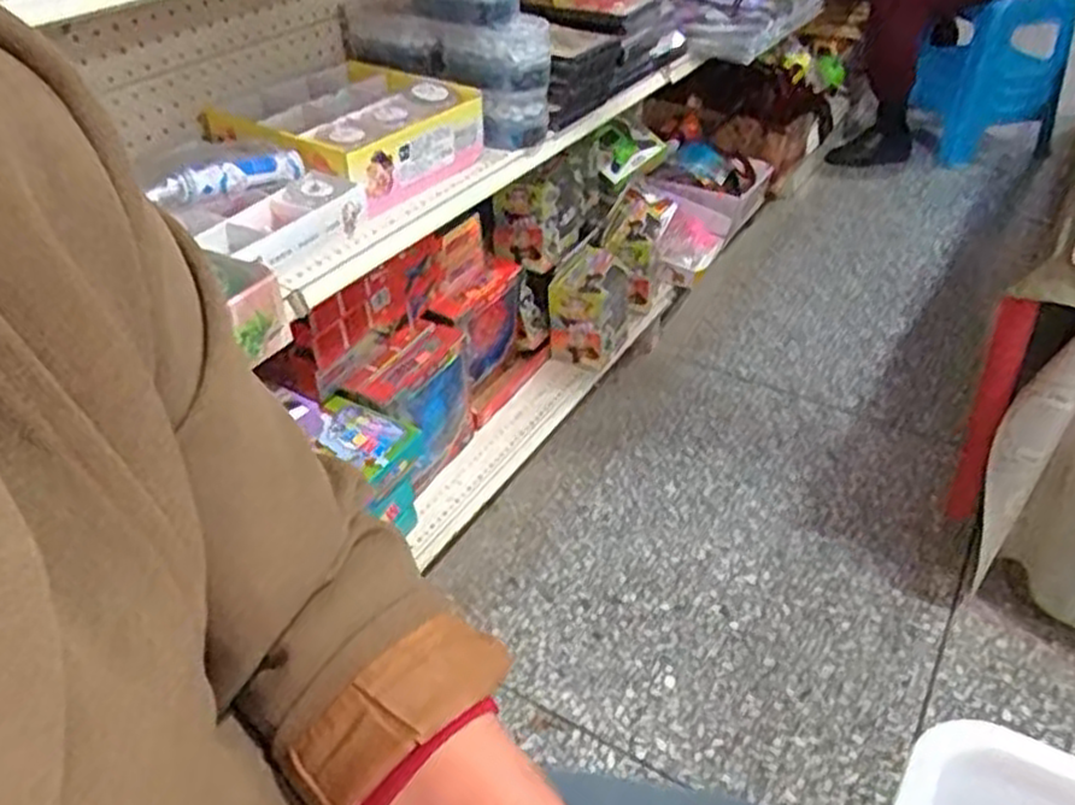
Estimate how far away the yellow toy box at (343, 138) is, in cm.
106.7
